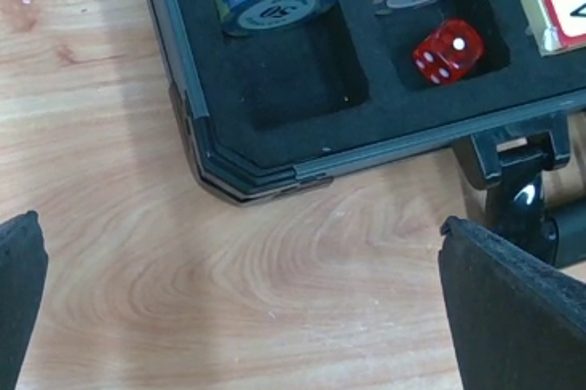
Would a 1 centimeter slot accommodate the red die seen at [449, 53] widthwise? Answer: No.
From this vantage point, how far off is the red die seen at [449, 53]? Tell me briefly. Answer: Close to 23.5 centimeters.
